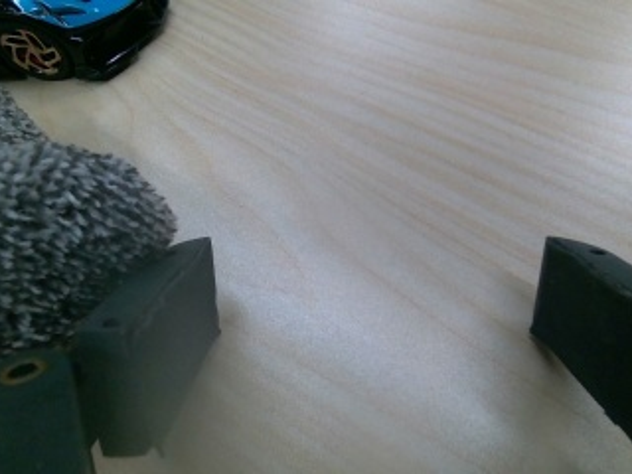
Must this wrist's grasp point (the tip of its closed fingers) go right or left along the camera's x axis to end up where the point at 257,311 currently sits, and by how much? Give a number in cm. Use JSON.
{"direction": "left", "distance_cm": 2.9}

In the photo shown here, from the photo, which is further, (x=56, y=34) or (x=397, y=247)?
(x=56, y=34)

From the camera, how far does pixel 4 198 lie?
64 millimetres

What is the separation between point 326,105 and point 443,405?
94mm

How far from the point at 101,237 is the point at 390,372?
0.214 feet

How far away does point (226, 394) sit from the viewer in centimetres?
9.7

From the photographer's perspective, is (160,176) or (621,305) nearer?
(621,305)

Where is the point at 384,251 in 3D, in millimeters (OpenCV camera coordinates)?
(18, 4, 111)

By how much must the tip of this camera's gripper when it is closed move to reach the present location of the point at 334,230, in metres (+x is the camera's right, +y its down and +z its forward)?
(-0.010, -0.008, 0.004)

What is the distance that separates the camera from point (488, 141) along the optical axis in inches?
5.02

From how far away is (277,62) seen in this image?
148 mm

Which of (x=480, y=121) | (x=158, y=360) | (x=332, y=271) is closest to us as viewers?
(x=158, y=360)

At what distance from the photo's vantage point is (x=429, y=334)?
0.100 metres

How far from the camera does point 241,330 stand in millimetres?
104

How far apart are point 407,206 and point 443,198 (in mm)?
11

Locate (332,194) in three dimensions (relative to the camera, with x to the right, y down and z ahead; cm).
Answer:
(0.5, -1.2, 12.1)

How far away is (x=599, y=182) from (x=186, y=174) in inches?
4.68

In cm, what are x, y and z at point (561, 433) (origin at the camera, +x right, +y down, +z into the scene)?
(5.3, 4.2, 8.8)

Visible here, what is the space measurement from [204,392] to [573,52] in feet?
0.523

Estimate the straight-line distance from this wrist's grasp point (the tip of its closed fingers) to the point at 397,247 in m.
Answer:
0.008

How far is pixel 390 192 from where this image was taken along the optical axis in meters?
0.120

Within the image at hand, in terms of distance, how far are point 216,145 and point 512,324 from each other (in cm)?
9.6

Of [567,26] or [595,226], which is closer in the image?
[595,226]

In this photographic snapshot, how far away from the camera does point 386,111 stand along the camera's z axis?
135 mm

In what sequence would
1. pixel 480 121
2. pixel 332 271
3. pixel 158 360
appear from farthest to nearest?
pixel 480 121 > pixel 332 271 > pixel 158 360

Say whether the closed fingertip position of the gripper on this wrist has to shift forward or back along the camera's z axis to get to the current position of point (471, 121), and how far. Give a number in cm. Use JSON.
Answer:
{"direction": "forward", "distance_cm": 2.0}

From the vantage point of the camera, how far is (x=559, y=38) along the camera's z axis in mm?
148
